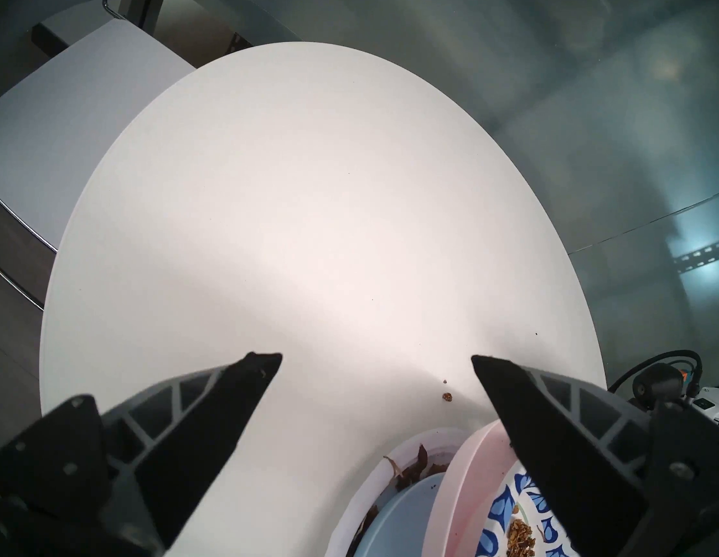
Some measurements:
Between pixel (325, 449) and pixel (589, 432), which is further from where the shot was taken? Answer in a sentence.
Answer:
Of the pair pixel (589, 432) and pixel (325, 449), the one farther out is pixel (325, 449).
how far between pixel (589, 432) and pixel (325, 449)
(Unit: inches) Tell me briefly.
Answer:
Going straight from pixel (589, 432) to pixel (325, 449) covers 7.6 inches.
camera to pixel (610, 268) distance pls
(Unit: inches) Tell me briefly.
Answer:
The image puts pixel (610, 268) at a depth of 34.8 inches.
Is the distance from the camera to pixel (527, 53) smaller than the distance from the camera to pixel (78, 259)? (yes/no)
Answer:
No
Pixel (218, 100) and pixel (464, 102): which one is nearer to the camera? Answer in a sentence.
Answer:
Looking at pixel (218, 100) and pixel (464, 102), what sits nearer the lens is pixel (218, 100).
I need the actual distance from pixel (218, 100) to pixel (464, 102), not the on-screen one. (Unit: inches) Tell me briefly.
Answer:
The straight-line distance between pixel (218, 100) and pixel (464, 102) is 26.2 inches.
